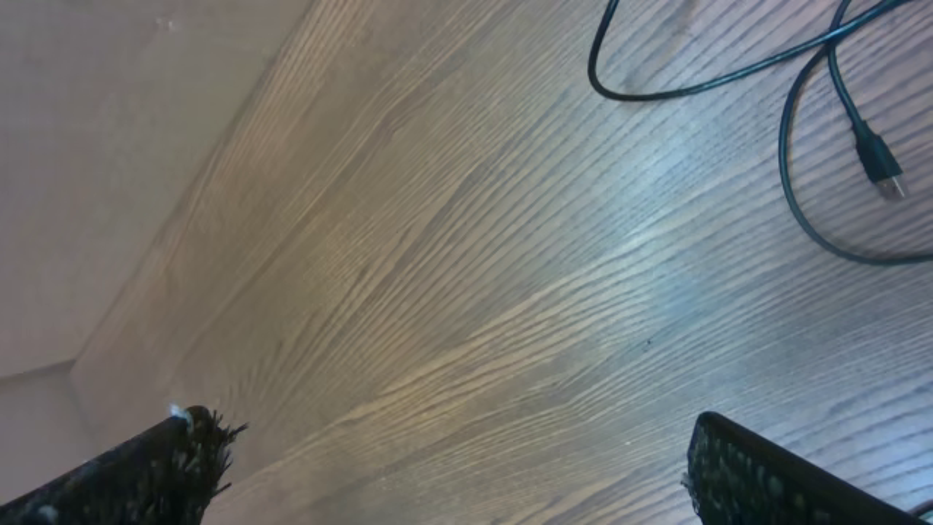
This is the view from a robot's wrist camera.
Please report the distance between the fingertips and the small plug. Answer in a sentence.
From the end effector fingertips to the small plug it is 32 centimetres.

